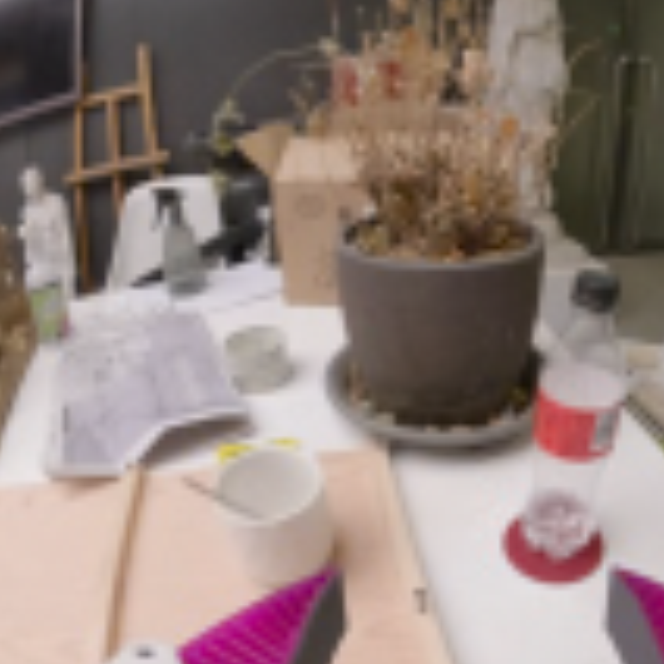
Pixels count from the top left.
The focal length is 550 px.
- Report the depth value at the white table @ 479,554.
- ~0.425 m
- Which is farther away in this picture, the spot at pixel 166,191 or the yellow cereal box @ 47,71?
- I can't see the yellow cereal box here.
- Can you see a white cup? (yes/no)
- yes
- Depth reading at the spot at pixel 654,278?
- ~2.854 m
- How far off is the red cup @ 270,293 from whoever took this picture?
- There isn't a red cup in this view.
